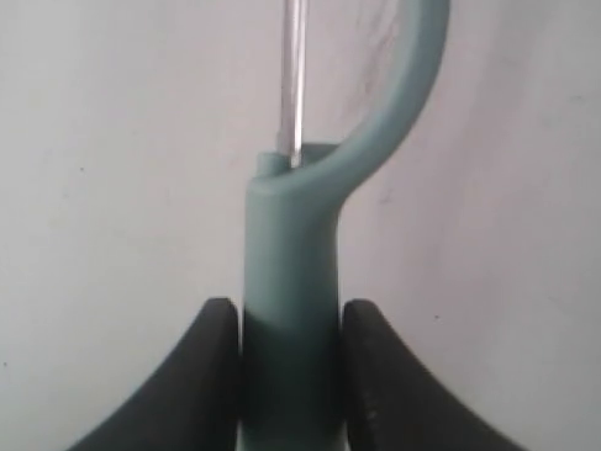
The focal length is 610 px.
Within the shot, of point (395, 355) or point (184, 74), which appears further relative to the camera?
point (184, 74)

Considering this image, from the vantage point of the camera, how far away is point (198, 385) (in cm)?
8.9

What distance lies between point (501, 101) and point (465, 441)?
0.109m

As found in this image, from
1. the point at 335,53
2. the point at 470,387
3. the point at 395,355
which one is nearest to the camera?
the point at 395,355

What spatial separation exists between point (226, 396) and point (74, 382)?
0.103m

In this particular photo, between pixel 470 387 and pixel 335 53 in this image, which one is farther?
pixel 470 387

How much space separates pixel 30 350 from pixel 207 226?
2.65 inches

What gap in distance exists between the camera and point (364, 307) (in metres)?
0.115

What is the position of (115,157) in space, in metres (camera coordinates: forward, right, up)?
(0.167, -0.051, 0.019)

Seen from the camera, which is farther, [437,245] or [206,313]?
[437,245]

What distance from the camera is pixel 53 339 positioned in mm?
182

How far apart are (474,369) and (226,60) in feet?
0.364

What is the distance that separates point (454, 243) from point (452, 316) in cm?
2.1

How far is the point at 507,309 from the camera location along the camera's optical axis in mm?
173

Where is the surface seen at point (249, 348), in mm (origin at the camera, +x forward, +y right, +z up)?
(108, -9, -22)

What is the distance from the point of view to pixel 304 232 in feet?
0.347

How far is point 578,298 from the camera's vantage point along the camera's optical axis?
17.1 centimetres

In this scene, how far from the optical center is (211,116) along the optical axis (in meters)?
0.163

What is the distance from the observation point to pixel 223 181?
168 mm

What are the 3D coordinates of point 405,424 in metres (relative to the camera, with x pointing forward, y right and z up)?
(0.077, 0.013, -0.025)

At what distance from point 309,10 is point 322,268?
3.11 inches

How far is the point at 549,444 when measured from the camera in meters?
0.182

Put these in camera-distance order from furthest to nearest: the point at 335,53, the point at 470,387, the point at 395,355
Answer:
1. the point at 470,387
2. the point at 335,53
3. the point at 395,355
